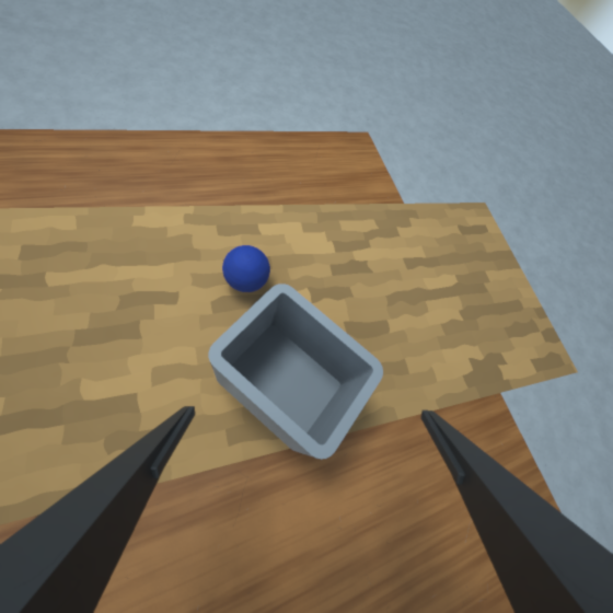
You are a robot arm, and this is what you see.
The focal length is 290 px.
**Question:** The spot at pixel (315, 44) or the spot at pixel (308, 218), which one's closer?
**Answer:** The spot at pixel (308, 218).

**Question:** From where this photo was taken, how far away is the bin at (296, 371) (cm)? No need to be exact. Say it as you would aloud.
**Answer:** Twenty-three centimetres.

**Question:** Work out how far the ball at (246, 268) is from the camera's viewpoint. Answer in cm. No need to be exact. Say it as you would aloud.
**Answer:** Twenty-two centimetres.

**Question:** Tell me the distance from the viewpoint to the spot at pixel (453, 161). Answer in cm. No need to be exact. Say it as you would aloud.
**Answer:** One hundred sixty-four centimetres.

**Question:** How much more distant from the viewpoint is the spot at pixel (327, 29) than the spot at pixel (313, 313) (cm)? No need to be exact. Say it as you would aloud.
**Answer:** One hundred seventy-three centimetres.

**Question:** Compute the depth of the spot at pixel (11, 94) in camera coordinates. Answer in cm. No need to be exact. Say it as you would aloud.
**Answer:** One hundred fourteen centimetres.

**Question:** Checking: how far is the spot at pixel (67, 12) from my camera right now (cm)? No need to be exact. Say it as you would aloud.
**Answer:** One hundred forty-one centimetres.

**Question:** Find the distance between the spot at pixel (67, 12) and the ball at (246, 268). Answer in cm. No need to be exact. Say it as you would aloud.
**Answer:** Two hundred seventeen centimetres.

